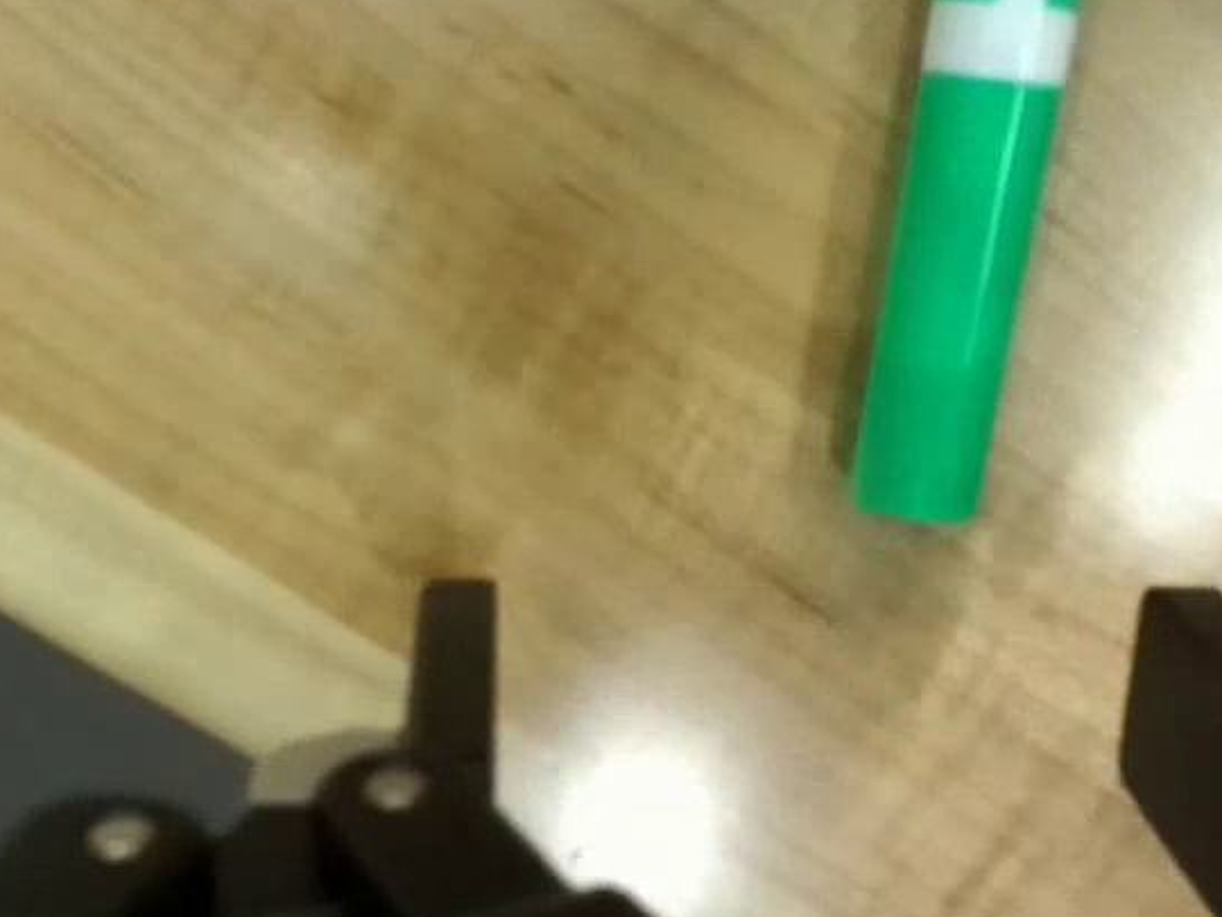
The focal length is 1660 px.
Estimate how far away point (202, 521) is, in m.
0.19
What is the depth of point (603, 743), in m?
0.20
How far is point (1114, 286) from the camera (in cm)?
18.6
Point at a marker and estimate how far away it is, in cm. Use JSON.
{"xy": [1010, 91], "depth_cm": 16.5}
